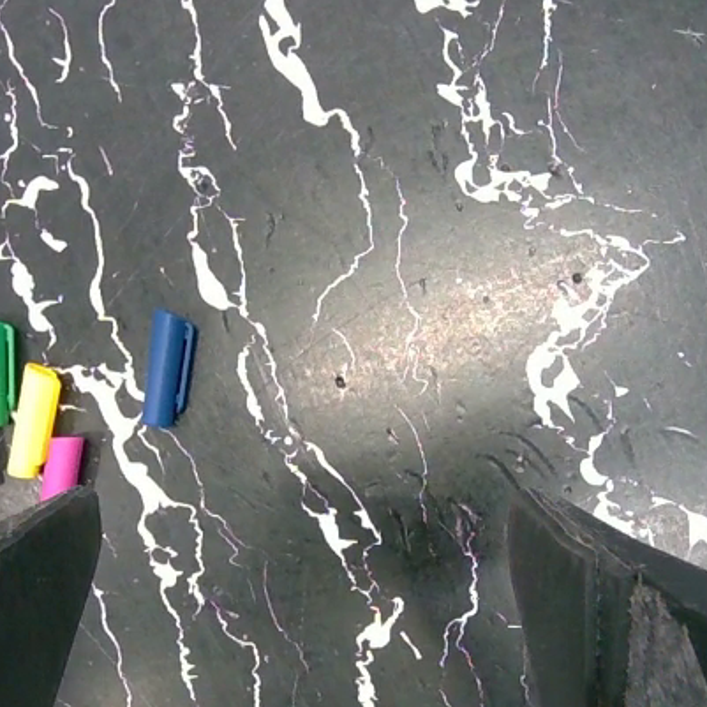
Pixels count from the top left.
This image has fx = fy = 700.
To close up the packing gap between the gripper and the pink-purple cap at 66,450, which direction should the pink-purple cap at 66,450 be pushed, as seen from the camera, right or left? Right.
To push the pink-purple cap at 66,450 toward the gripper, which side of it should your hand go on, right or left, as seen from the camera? Left.
